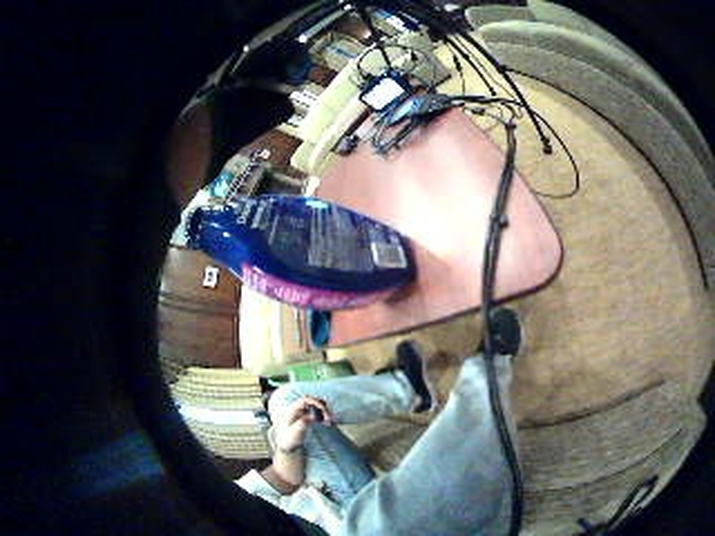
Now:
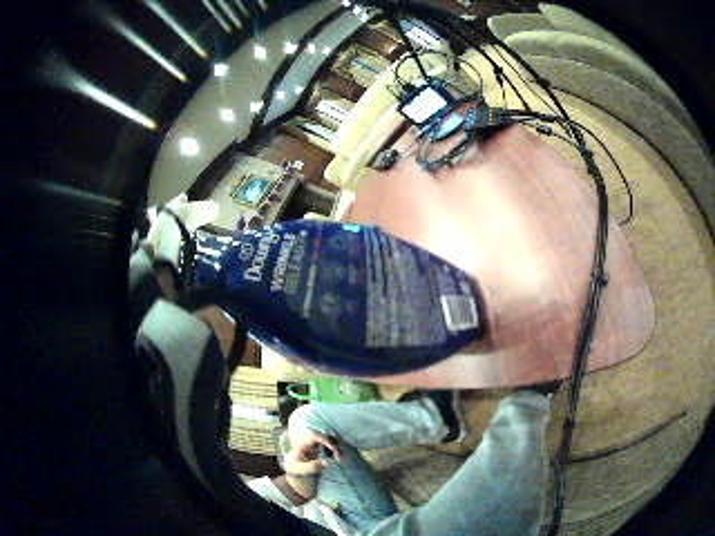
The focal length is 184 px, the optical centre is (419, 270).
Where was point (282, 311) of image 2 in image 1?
[257, 241]
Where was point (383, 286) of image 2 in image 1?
[322, 230]
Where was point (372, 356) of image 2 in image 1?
[313, 276]
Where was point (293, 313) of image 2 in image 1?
[264, 242]
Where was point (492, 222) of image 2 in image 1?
[423, 190]
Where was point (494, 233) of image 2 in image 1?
[424, 199]
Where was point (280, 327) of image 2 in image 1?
[256, 252]
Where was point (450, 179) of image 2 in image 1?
[397, 160]
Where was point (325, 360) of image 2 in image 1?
[284, 277]
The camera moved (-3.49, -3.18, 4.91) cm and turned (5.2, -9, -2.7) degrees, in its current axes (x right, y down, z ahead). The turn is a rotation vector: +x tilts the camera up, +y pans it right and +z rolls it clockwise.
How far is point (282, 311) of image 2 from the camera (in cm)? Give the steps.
In image 1: (257, 241)
Lens distortion: too large to triangulate
Depth ≈ 6.2 cm
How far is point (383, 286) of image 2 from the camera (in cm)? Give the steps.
In image 1: (322, 230)
Lens distortion: too large to triangulate
Depth ≈ 10.2 cm
